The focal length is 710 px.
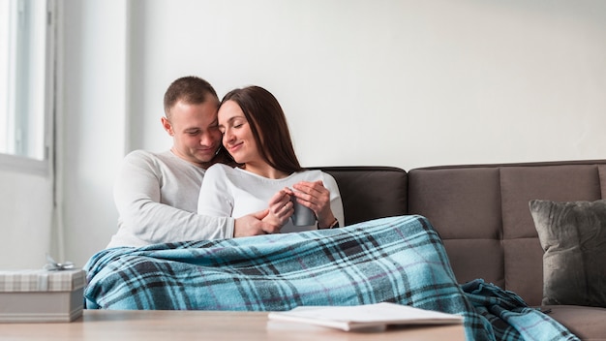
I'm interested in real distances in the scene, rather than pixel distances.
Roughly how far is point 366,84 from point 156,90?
880 millimetres

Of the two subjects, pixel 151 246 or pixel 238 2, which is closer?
pixel 151 246

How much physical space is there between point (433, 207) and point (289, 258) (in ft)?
2.79

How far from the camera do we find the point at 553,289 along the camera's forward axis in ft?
6.92

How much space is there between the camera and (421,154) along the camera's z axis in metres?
2.79

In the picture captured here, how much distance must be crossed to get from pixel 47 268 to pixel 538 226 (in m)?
1.56

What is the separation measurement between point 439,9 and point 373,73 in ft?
1.20

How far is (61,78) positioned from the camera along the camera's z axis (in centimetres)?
293

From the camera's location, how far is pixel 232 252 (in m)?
1.73

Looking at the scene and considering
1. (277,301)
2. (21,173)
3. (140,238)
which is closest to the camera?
(277,301)

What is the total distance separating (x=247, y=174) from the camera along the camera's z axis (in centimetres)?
235

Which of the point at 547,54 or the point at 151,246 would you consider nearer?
the point at 151,246

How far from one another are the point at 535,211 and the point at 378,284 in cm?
85

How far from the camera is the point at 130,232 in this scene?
223 centimetres

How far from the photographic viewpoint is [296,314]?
3.37 ft

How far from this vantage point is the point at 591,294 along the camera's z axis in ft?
6.75

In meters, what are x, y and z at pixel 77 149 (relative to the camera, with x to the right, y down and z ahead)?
(-0.93, -0.09, 2.92)

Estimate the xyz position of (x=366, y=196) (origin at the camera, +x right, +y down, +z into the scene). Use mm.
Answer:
(220, 89, 2457)

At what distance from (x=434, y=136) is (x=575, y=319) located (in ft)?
3.68

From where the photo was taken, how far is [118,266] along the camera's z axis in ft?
5.40

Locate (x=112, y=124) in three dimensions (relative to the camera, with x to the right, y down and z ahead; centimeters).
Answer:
(-78, -19, 290)

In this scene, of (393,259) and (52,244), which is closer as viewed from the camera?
(393,259)

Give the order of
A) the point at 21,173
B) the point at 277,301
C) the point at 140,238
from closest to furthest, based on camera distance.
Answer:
1. the point at 277,301
2. the point at 140,238
3. the point at 21,173
